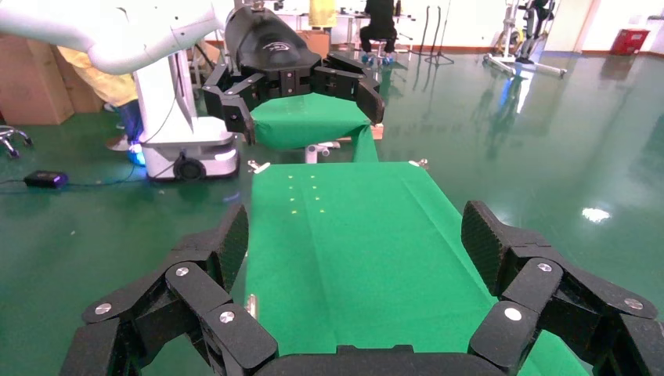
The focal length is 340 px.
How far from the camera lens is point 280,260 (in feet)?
2.70

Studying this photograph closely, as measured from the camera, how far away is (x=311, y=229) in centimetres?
92.0

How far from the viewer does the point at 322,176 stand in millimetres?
1138

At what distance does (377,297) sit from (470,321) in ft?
0.62

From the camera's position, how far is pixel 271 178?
113.5 cm

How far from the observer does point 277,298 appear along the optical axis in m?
0.73

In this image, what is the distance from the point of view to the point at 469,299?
706 mm

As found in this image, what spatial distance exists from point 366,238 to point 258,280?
11.31 inches

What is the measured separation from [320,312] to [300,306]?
1.80 inches

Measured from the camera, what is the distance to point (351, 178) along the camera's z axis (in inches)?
44.13

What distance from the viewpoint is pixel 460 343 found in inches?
24.59

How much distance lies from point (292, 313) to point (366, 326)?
0.495ft

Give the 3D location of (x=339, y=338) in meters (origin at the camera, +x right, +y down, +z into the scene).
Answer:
(0.010, 0.278, 0.644)

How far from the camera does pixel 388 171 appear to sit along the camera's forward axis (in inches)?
45.37

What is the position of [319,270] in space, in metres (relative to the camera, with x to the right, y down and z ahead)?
(-0.034, 0.183, 0.793)

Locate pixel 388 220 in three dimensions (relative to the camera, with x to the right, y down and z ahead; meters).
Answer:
(0.149, 0.079, 0.939)

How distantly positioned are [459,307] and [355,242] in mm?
288
